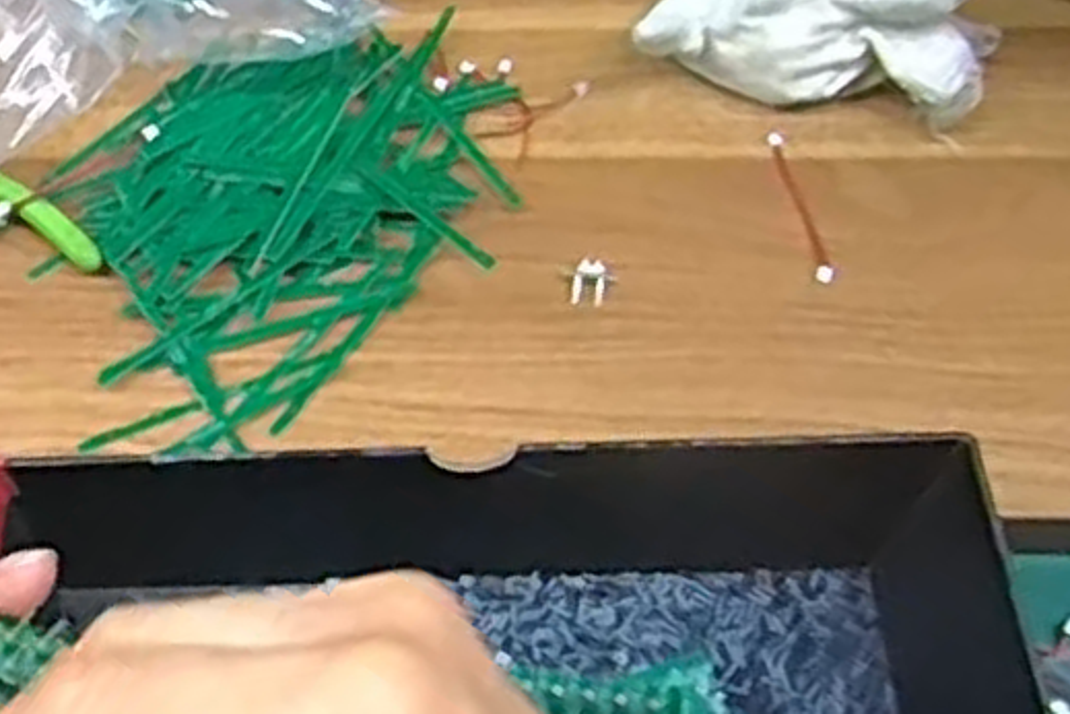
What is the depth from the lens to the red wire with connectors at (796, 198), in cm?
44.9
